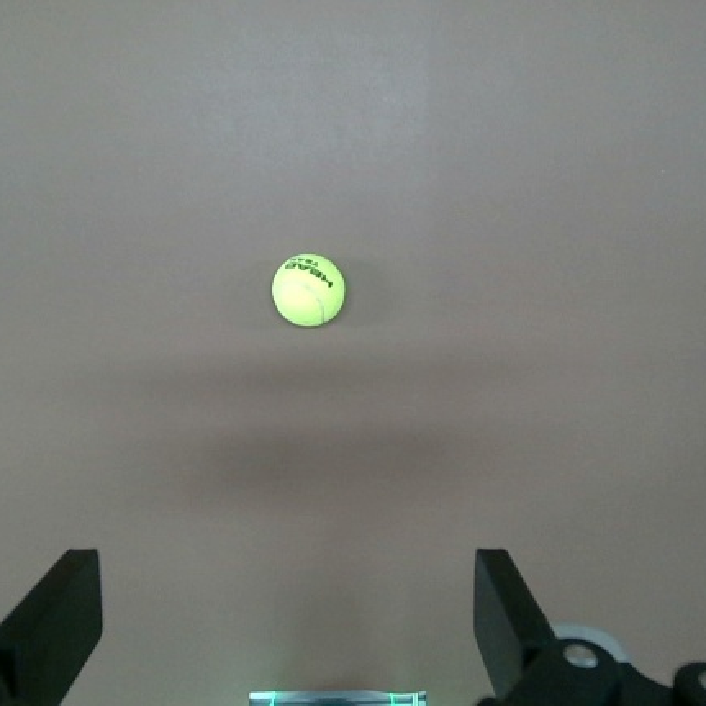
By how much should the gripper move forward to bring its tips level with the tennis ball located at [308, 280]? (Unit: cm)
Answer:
40.2cm forward.
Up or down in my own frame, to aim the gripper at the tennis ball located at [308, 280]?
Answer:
Up.
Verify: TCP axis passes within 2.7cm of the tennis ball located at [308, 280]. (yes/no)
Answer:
no
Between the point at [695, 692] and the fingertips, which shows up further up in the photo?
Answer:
The fingertips.
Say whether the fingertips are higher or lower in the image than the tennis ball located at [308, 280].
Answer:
Lower.
